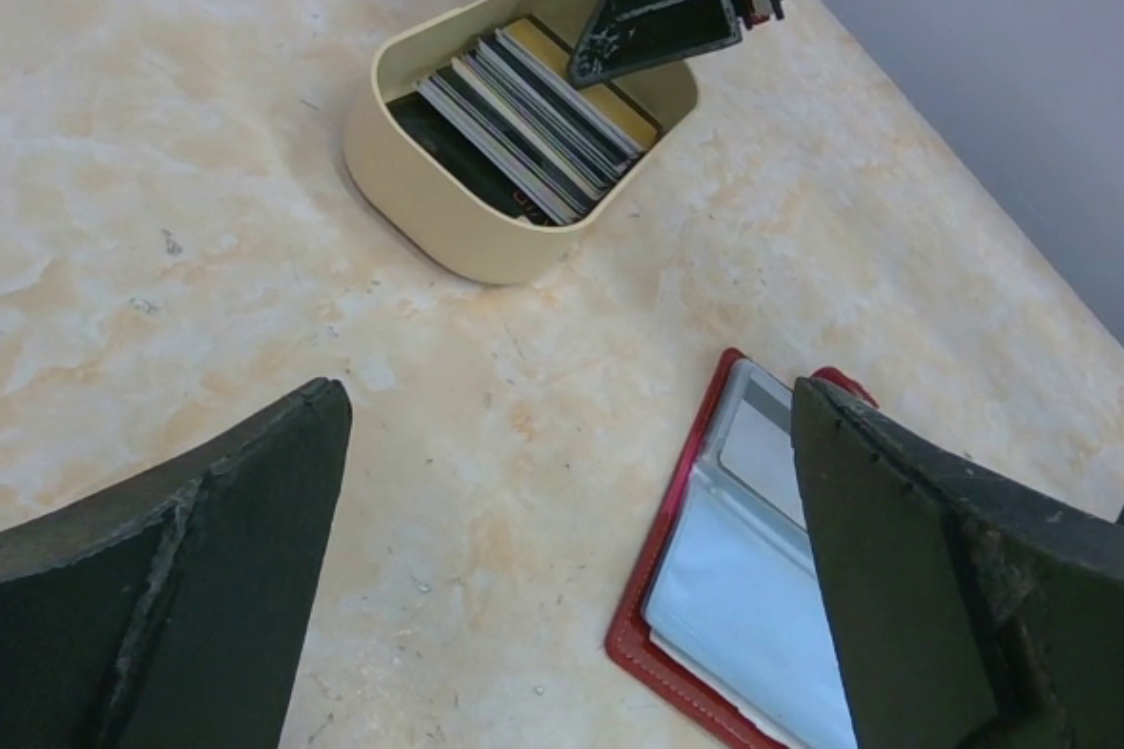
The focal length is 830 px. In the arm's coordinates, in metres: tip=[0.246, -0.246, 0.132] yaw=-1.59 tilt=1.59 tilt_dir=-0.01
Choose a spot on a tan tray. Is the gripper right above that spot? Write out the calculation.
Tan tray: pixel (494, 248)
Where the gripper would land: (362, 615)
Error right in the picture ≈ 0.019 m
Error up in the picture ≈ 0.124 m
Picture right, in the arm's axes = (cos(yaw), sin(yaw)) = (cos(-1.59), sin(-1.59)) = (-0.019, -1.000)
Picture up, in the arm's axes = (-sin(yaw), cos(yaw)) = (1.000, -0.019)
Move = error right × picture right + error up × picture up = 0.019 × (-0.019, -1.000) + 0.124 × (1.000, -0.019) = (0.124, -0.021) m
Goal = tip + move = (0.246, -0.246) + (0.124, -0.021) = (0.370, -0.267) m
Distance to move = √(0.124² + (-0.021)²) = 0.126 m
Lined up (within 0.02 m)? 0.126 ≥ 0.02, so no
